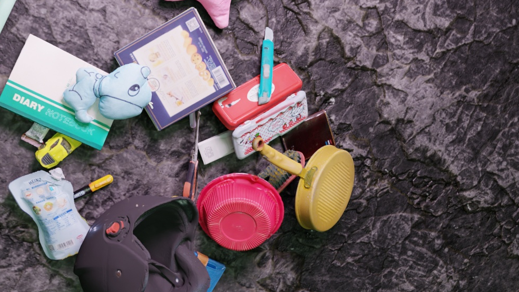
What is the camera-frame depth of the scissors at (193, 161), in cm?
100.3
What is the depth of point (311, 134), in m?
1.10
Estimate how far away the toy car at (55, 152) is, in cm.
94.7
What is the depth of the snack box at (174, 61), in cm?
96.5
